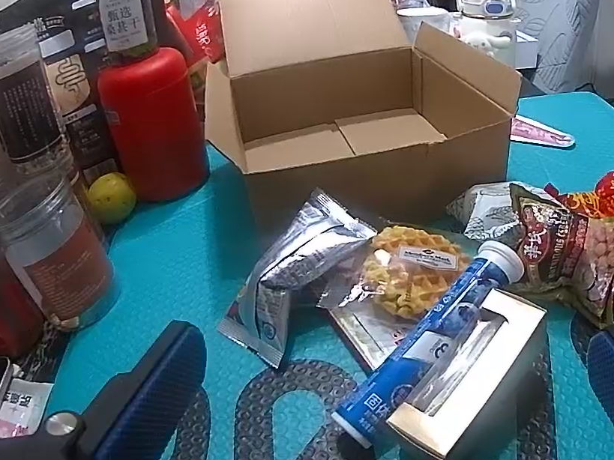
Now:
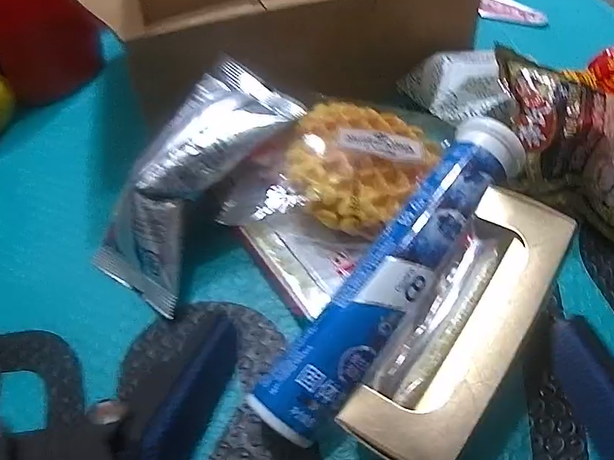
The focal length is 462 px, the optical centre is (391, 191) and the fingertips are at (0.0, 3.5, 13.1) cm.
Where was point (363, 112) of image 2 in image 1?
[418, 234]
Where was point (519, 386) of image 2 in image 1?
[511, 417]
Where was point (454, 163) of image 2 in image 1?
[472, 273]
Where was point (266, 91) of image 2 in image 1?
[348, 217]
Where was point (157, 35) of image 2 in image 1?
[270, 171]
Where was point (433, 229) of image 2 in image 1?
[456, 315]
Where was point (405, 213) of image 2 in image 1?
[439, 304]
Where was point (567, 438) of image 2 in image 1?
[543, 457]
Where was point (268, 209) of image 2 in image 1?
[350, 299]
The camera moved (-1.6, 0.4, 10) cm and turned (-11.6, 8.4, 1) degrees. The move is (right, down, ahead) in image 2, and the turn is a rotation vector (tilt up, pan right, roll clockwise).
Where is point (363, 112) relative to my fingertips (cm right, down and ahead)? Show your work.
Match in image 1: (418, 234)
Lens distortion: too large to triangulate
Depth ≈ 24.1 cm
Right of the camera = (x - centre x) · depth / focal length = (363 - 391) · 24.1 / 462 = -1.5 cm
Down from the camera = (y - centre y) · depth / focal length = (112 - 191) · 24.1 / 462 = -4.1 cm
From the fingertips = (right, down, depth) - fingertips = (-1.5, -4.1, 24.1) - (0.0, 3.5, 13.1) = (-1.5, -7.6, 11.0) cm
Between the fingers? no
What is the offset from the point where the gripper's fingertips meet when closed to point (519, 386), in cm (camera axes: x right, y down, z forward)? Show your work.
Match in image 1: (511, 417)
Lens distortion: too large to triangulate
Depth ≈ 16.9 cm
Right of the camera ≈ 5.2 cm
Down from the camera ≈ 7.9 cm
From the fingertips = (right, down, depth) - fingertips = (5.2, 7.9, 16.9) - (0.0, 3.5, 13.1) = (5.2, 4.4, 3.8) cm
Between the fingers? no
